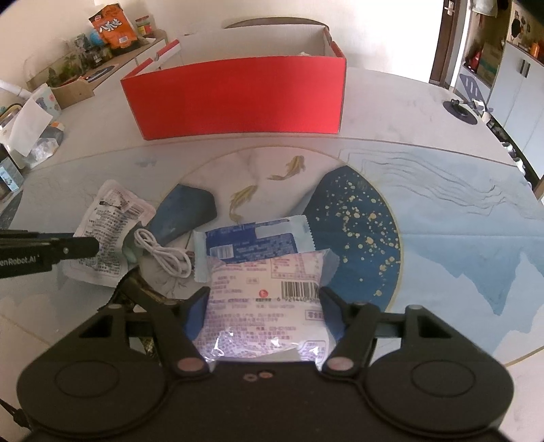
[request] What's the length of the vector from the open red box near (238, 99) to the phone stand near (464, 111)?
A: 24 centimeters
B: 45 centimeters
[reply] B
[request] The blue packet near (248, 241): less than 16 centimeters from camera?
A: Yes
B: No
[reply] B
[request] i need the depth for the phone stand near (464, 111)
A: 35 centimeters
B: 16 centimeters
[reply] A
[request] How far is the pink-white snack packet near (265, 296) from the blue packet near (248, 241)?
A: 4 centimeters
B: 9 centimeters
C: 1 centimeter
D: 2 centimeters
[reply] B
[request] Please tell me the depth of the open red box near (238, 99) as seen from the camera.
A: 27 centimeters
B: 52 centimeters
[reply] A
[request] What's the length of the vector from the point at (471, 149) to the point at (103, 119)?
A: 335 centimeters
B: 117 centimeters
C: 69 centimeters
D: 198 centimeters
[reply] C
